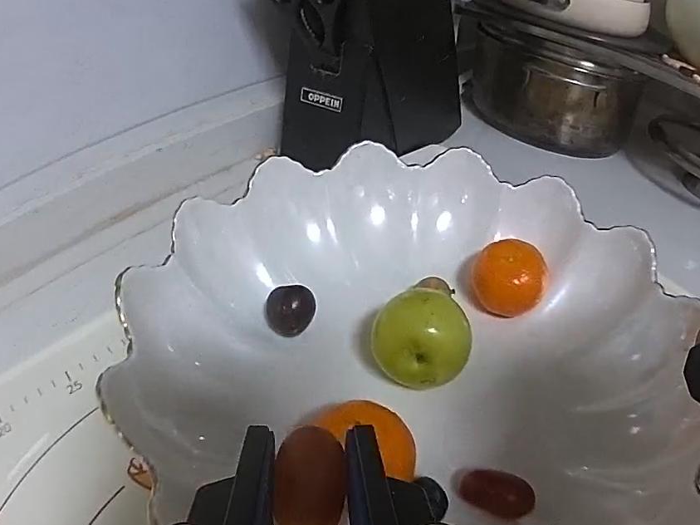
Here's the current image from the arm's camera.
Input: Treating the image as a 2D array with row 0 at the bottom, is the red grape-like fruit at (x=496, y=491) in a lower-numbered row than the green apple?
Output: Yes.
Input: Would pulling the reddish-brown oval fruit at (x=309, y=495) toward the green apple mean dragging it to the left in the image?
Output: No.
Input: Suppose the red grape-like fruit at (x=496, y=491) stays put and the reddish-brown oval fruit at (x=309, y=495) is blown toward it. Would the reddish-brown oval fruit at (x=309, y=495) drift to the right in the photo?
Output: Yes.
Input: Which side of the black knife block at (x=369, y=28), left or right as the camera sees it, would you poke so that it slides farther from the red grape-like fruit at (x=496, y=491)?
Output: Right.
Input: To stretch a string straight from the camera to one object, which needs the longer string, the red grape-like fruit at (x=496, y=491) or the black knife block at (x=369, y=28)?
Output: The black knife block.
